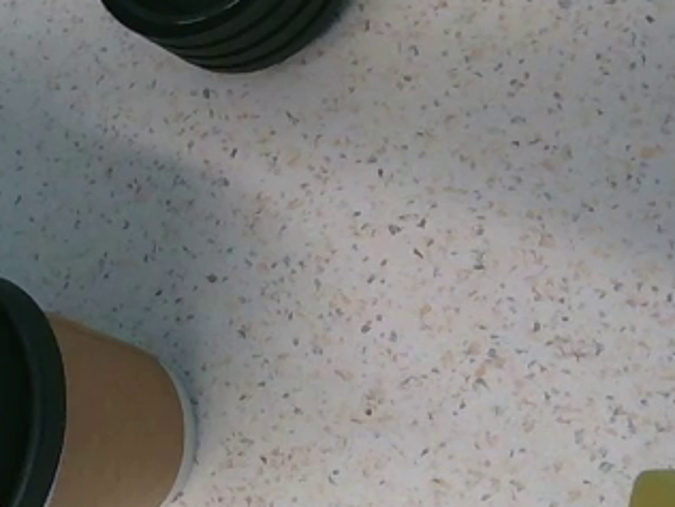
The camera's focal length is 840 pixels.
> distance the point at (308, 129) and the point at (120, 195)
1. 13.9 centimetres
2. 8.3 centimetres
2. 8.3 centimetres
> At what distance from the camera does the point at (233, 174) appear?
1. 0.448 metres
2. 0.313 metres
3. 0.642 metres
2. 0.313 metres
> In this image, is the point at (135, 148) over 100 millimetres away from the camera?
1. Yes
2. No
1. Yes
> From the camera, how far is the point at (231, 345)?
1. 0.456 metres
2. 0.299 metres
2. 0.299 metres
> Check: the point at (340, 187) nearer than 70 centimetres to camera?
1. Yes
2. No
1. Yes
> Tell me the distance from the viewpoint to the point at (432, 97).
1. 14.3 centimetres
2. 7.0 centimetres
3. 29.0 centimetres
3. 29.0 centimetres
